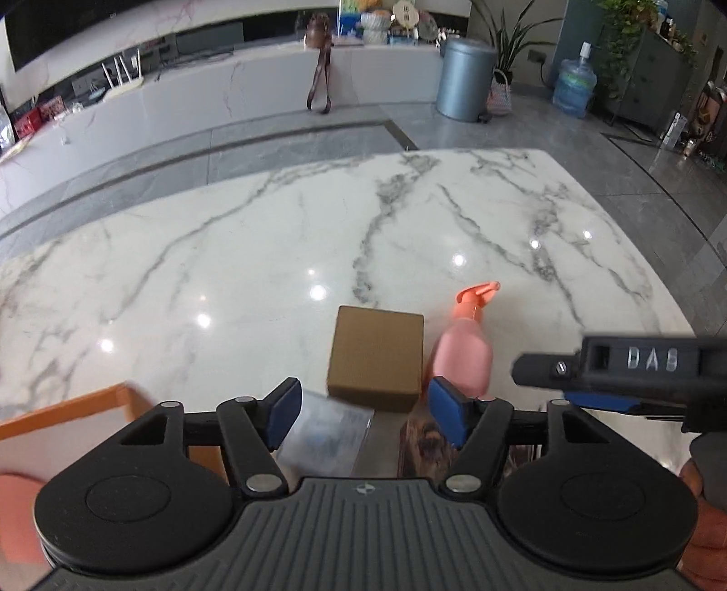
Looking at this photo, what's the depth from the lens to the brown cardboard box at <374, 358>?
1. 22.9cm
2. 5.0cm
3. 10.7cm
1. 22.9cm
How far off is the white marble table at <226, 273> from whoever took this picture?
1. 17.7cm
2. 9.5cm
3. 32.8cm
3. 32.8cm
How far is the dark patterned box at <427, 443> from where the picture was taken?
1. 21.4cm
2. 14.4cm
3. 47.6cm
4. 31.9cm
1. 21.4cm
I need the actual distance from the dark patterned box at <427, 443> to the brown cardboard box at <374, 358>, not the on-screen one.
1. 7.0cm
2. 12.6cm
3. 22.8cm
1. 7.0cm
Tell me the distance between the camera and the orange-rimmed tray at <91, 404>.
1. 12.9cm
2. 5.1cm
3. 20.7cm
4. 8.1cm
1. 12.9cm
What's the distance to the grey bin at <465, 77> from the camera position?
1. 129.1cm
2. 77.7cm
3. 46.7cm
1. 129.1cm
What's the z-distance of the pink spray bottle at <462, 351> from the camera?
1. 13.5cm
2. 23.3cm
2. 23.3cm
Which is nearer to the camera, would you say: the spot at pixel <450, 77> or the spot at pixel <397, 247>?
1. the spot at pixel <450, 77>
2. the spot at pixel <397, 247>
2. the spot at pixel <397, 247>
